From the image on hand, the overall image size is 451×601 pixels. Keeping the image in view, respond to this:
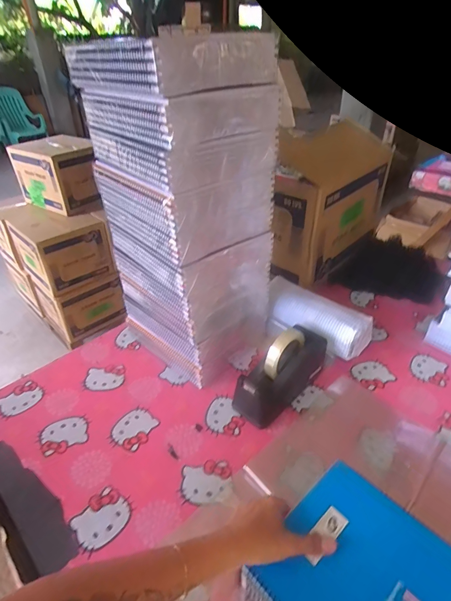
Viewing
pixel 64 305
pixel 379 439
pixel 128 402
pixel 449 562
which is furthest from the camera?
pixel 64 305

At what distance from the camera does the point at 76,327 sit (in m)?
2.107

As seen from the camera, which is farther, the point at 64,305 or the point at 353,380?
the point at 64,305

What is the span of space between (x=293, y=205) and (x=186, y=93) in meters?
0.491

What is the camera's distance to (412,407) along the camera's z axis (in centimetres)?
70.3

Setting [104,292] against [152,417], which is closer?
[152,417]

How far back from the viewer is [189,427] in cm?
67.3

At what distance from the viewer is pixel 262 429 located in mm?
664

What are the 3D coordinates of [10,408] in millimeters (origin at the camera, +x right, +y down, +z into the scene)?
(-426, 215, 724)

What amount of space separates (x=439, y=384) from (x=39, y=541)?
0.763 m

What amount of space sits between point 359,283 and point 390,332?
0.184 metres

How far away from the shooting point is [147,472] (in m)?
0.605

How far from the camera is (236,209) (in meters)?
0.605

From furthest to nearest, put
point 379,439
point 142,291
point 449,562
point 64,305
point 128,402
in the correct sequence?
1. point 64,305
2. point 142,291
3. point 128,402
4. point 379,439
5. point 449,562

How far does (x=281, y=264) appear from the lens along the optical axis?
3.276 ft

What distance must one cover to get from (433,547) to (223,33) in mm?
714

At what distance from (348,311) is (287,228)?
0.282 m

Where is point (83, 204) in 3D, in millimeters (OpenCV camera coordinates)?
(-829, -563, 2127)

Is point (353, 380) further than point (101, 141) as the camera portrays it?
Yes

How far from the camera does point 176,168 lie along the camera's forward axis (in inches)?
19.60

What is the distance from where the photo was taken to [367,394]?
73.4cm

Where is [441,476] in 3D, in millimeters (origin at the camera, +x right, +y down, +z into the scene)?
(347, 282, 585)

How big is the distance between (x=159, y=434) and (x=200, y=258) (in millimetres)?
330
